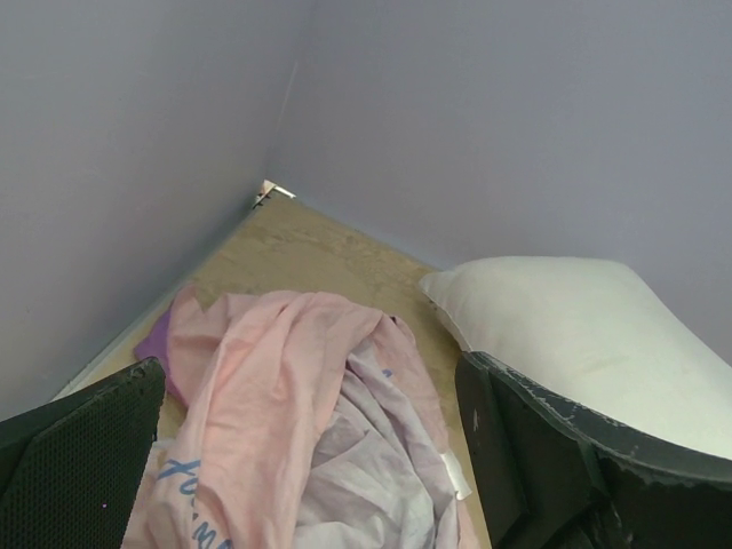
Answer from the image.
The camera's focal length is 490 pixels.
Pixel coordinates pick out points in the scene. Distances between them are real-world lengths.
The Euclidean distance from the point at 428,243 to the point at 344,324 measures 0.330 metres.
Measured in 3D, the distance from the point at 407,373 to the point at 37,161 is 0.422 metres.
Of the point at 407,373 and the point at 37,161, the camera is closer to the point at 37,161.
From where the picture was taken, the point at 13,149 is about 0.302 metres away.
The real-world distance between the point at 13,149 and the point at 197,311 is approximately 0.304 metres.
